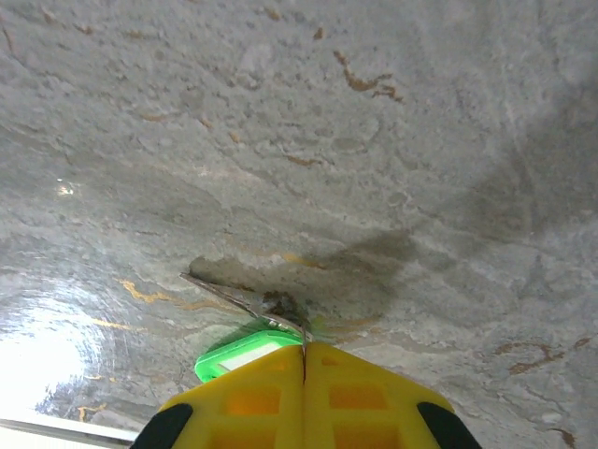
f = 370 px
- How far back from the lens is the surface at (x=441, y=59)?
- 0.069m from the camera.
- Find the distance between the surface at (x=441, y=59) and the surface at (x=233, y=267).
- I'd say 0.071m.
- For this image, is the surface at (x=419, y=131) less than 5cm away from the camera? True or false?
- false
